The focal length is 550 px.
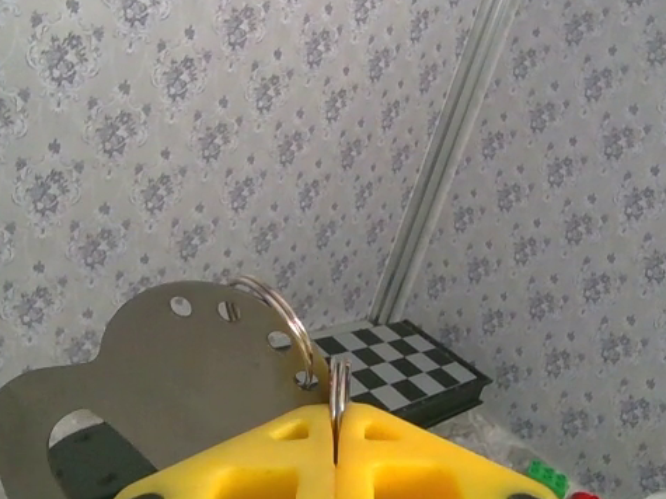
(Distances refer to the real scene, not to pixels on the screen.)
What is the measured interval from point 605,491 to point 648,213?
0.396 metres

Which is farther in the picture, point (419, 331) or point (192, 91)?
point (419, 331)

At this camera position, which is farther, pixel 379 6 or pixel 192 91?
pixel 379 6

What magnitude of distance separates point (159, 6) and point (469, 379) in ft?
2.096

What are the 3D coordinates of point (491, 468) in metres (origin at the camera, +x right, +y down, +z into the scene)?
(0.020, 0.028, 0.070)

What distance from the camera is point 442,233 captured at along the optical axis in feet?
3.125

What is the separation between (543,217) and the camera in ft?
2.724

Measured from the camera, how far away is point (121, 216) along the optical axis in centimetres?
59.5

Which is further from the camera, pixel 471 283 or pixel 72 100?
pixel 471 283

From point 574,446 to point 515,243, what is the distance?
31.1 centimetres

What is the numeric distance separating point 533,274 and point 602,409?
213mm

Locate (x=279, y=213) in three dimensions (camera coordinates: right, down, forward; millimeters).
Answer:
(-74, -50, 757)

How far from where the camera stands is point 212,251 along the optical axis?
70.6 cm

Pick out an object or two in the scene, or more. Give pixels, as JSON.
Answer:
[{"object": "thin silvery wire keyring", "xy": [285, 317]}, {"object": "flat grey holed metal plate", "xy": [150, 387]}]

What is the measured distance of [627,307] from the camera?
75.5 cm

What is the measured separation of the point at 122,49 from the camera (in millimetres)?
517

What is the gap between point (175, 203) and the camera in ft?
2.087

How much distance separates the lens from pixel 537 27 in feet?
2.662
